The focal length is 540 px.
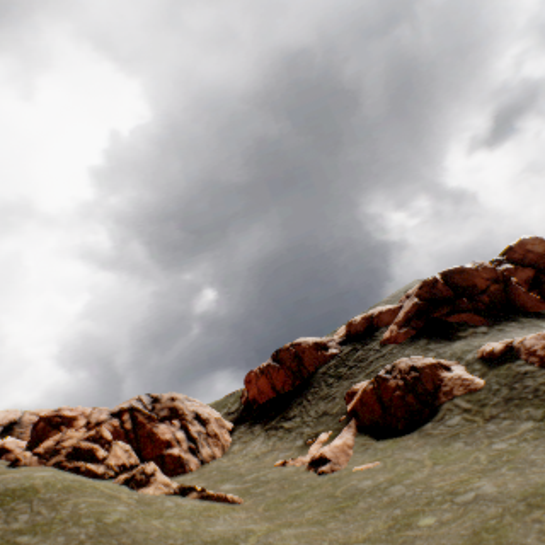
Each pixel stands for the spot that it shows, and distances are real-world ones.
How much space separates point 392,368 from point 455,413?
5300 mm

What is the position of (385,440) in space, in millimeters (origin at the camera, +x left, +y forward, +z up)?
(-5554, 26427, -8232)

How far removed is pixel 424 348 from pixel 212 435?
14.8 metres

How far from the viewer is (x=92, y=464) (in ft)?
84.2

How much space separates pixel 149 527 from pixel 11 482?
7096 mm

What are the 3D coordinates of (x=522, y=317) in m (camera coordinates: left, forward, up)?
(-16.61, 35.69, -3.12)

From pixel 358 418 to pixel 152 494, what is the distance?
12.1 m

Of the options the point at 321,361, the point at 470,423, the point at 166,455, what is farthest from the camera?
the point at 321,361

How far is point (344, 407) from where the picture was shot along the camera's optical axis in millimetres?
32918

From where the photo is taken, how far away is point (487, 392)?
2602 centimetres

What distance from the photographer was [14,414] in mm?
65338

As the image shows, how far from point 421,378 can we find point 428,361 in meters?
1.30

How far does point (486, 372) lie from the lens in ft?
90.8

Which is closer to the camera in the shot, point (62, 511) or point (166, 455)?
point (62, 511)

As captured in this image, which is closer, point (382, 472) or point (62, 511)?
point (62, 511)

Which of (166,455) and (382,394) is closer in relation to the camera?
(382,394)

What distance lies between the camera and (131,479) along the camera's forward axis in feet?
79.9

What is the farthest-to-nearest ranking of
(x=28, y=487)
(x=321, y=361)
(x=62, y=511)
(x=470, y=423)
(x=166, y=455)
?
1. (x=321, y=361)
2. (x=166, y=455)
3. (x=470, y=423)
4. (x=28, y=487)
5. (x=62, y=511)

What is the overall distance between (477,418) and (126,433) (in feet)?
66.4

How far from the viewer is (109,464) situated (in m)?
26.0

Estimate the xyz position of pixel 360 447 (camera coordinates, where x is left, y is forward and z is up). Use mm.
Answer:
(-4381, 26876, -8694)

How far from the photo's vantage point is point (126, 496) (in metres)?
21.3

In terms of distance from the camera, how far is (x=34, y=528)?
59.0ft
